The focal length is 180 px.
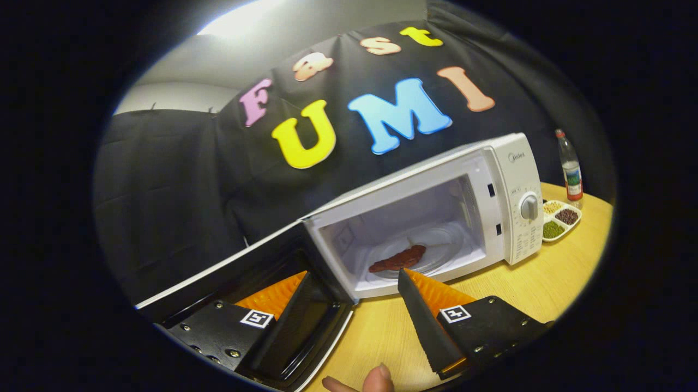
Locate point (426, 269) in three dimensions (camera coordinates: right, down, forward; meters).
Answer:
(0.139, 0.147, 0.300)

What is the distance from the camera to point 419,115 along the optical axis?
0.57 metres

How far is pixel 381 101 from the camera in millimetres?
604

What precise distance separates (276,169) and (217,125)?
2.612 feet

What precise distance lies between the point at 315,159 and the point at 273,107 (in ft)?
1.51

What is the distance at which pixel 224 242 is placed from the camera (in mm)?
747

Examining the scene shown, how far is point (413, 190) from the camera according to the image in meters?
0.22

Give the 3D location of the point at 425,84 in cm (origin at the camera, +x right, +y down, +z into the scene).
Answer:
(29.7, -56.5, 53.9)

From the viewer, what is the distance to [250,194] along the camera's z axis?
0.84 metres

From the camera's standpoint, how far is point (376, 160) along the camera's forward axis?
25.60 inches

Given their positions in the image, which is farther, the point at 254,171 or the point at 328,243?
the point at 254,171

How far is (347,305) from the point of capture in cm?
28.8

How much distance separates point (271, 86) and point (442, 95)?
0.91 m

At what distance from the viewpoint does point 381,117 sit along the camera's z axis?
2.020 ft

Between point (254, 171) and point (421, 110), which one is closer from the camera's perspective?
point (421, 110)

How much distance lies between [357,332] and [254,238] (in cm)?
82.4

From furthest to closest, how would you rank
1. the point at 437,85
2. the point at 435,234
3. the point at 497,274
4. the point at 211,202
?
the point at 211,202 → the point at 437,85 → the point at 435,234 → the point at 497,274
